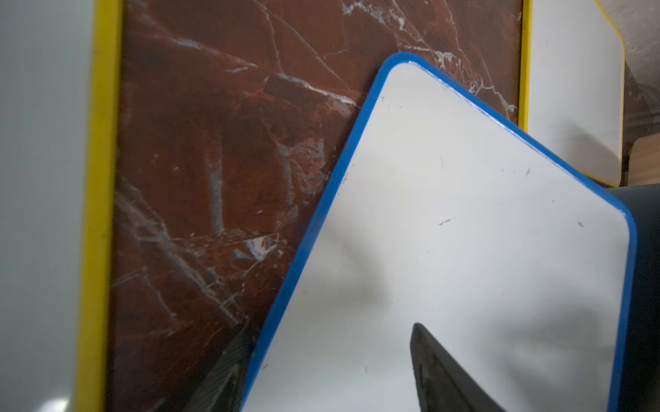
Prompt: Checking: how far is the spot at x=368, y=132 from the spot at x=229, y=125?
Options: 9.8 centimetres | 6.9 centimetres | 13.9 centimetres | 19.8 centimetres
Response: 6.9 centimetres

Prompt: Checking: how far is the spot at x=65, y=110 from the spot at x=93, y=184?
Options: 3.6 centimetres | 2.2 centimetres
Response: 2.2 centimetres

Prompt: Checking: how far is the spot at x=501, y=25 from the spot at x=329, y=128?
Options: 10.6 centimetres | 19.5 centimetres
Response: 19.5 centimetres

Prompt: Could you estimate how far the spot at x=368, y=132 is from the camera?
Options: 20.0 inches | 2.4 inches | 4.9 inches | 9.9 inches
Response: 4.9 inches

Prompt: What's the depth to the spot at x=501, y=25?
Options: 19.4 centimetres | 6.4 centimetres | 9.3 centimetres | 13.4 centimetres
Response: 19.4 centimetres

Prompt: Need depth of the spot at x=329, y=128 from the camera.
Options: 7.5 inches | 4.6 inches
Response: 4.6 inches

